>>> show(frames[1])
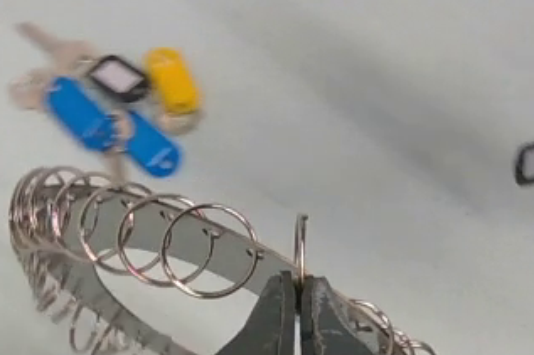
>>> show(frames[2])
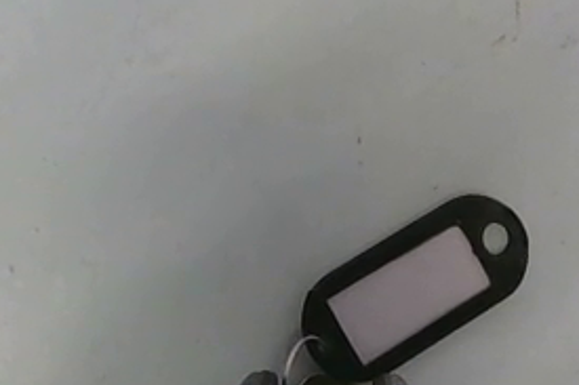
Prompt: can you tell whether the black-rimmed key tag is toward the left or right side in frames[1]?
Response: Left.

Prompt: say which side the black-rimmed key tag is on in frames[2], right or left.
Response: Right.

